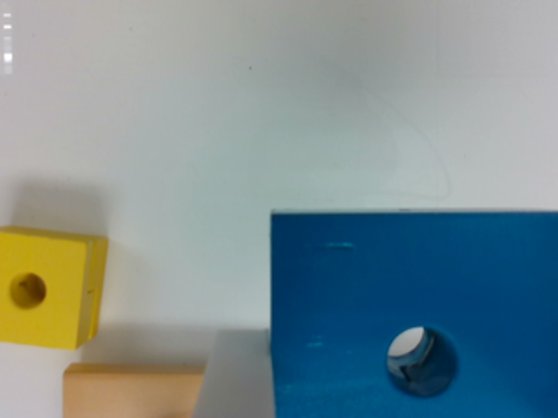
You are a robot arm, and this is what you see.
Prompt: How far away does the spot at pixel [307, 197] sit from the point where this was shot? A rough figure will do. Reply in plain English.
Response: 272 mm, roughly.

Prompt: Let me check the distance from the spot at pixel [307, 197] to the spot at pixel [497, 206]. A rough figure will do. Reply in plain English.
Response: Straight line: 97 mm.

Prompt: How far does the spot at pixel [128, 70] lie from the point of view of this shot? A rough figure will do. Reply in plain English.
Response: I'd estimate 267 mm.

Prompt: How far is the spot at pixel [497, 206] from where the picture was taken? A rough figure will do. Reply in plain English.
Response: Approximately 274 mm.

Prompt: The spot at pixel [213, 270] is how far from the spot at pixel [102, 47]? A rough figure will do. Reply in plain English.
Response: The distance is about 124 mm.

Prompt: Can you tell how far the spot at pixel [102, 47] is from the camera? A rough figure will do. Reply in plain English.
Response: 267 mm from the camera.

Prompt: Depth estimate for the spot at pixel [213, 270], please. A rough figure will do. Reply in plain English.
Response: It's roughly 273 mm from the lens.

